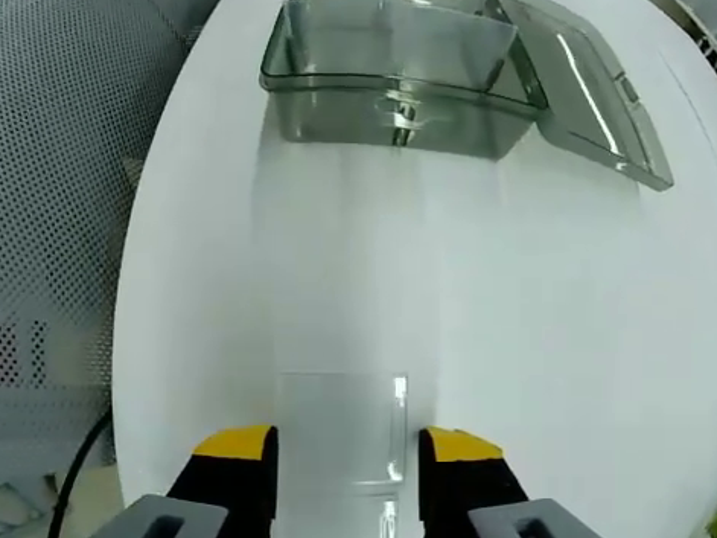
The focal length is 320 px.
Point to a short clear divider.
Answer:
(341, 425)

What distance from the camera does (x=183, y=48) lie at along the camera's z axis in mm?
186

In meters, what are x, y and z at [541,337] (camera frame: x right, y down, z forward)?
(0.084, 0.030, 0.128)

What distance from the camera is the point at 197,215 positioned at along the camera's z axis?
135 millimetres

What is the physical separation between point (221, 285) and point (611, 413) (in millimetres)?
207

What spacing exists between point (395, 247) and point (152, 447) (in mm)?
144

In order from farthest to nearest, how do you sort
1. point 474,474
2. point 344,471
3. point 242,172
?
1. point 242,172
2. point 344,471
3. point 474,474

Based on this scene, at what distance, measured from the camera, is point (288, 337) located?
0.125 metres

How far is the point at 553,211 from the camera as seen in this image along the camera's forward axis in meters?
0.144

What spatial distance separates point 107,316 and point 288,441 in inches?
4.49

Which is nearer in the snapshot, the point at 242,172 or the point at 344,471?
the point at 344,471

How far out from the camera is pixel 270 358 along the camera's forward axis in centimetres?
12.2

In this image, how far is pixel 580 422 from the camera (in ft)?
0.390

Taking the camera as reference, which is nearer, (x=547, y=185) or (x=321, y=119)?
(x=321, y=119)

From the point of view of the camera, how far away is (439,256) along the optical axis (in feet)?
0.443

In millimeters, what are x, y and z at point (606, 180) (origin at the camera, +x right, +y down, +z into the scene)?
(155, -57, 152)

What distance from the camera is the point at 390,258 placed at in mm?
134

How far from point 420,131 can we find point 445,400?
11.4 cm
